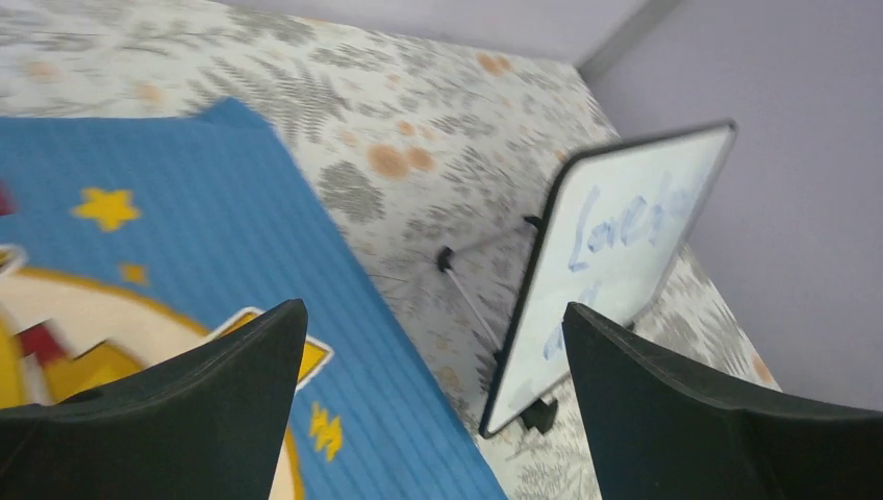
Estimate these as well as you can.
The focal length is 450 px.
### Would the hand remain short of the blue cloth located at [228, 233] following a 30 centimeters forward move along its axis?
no

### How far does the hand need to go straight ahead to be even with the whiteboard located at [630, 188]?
13.6 centimeters

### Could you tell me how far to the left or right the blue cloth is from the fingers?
left: 13.8 centimeters

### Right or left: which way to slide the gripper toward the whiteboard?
right

